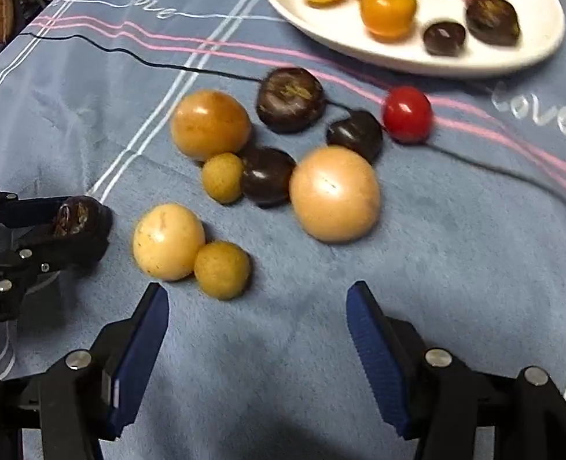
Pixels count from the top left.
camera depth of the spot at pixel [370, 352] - 96 mm
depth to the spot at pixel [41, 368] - 169 mm
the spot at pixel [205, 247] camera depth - 168 mm
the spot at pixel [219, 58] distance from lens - 250 mm
